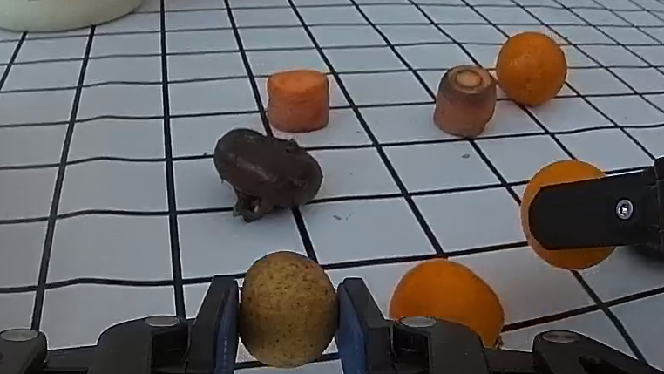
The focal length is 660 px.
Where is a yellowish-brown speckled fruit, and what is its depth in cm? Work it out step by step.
Position in the image: (287, 319)
Edges: (282, 366), (295, 253)
Size in the image = √((295 − 282)² + (366 − 253)²) = 114 px
Actual size ≈ 2.5 cm
Distance = focal length × actual size ÷ size in the image = 660 × 2.5 ÷ 114 = 14.5 cm
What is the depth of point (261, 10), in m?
0.462
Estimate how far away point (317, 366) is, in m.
0.182
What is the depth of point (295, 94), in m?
0.295
